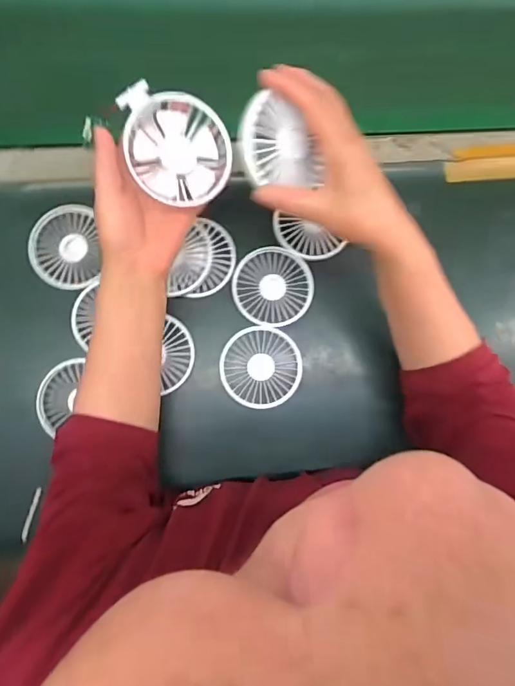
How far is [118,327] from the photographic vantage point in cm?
39.0

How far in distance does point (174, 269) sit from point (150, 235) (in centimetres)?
9.1

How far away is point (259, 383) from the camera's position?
1.615 feet

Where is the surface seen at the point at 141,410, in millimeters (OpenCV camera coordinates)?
(-109, 64, 419)

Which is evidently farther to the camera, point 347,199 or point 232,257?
point 232,257

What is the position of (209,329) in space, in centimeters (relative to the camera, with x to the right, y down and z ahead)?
(-5.3, -1.5, 49.4)

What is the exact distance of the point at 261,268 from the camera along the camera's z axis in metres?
0.50

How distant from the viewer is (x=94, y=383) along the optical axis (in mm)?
397

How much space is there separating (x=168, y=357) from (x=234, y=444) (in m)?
0.12

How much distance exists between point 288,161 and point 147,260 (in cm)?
14.8

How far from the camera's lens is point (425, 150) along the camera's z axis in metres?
0.51

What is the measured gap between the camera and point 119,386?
0.40 metres

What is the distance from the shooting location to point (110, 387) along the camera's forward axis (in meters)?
0.39

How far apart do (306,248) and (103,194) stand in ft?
0.75

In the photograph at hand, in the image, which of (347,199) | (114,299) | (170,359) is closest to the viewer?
(347,199)

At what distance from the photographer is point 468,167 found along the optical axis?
1.752ft

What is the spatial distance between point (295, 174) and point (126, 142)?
0.14 m

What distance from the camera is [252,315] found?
498 mm

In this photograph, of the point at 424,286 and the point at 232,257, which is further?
the point at 232,257

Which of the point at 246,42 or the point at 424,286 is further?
the point at 246,42

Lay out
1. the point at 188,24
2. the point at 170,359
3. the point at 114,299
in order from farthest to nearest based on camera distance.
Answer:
the point at 188,24
the point at 170,359
the point at 114,299

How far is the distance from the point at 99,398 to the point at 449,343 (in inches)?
12.64

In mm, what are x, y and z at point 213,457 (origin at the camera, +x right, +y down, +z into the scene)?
(-46, 121, 468)
